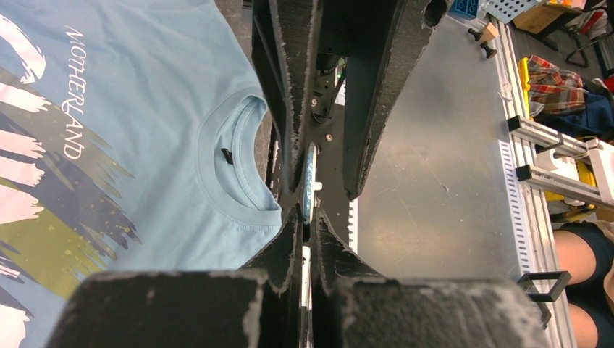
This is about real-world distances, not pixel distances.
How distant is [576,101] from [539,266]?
33.13 inches

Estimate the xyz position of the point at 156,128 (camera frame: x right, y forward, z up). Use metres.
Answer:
(-0.175, 0.351, 0.052)

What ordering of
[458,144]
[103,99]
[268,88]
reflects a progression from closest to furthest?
[268,88] < [103,99] < [458,144]

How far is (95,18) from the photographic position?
0.35 metres

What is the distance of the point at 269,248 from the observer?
0.307ft

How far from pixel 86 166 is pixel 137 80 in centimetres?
11.3

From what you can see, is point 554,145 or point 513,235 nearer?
point 513,235

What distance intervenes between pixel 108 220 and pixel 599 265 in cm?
95.7

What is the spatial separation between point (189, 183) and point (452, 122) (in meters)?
0.48

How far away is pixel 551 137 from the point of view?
2.229 ft

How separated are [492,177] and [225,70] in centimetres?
51.0

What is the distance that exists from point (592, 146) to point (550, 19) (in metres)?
2.57

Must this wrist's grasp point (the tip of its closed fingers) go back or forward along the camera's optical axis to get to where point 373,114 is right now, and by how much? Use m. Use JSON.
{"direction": "back", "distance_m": 0.027}

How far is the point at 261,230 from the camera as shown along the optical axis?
35.6 centimetres

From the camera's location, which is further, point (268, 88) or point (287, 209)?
point (287, 209)

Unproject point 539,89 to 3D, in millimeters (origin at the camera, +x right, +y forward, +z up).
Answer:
(812, 1108, 306)

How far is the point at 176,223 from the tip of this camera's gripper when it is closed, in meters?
0.23

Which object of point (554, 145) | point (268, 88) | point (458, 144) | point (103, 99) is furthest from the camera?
point (554, 145)

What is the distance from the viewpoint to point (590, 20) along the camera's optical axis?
2.89 m

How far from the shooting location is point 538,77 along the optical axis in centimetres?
110.6

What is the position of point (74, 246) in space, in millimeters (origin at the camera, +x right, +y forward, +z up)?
(-220, 287, -66)

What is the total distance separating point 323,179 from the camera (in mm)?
427

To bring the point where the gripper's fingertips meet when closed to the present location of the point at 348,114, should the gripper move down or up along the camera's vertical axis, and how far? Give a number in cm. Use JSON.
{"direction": "up", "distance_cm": 4.7}

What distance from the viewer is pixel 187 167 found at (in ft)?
1.15

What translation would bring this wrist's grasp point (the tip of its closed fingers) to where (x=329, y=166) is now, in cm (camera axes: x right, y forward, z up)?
(2.6, 28.7, 3.1)

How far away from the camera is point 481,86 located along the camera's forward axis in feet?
2.19

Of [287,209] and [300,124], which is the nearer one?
[300,124]
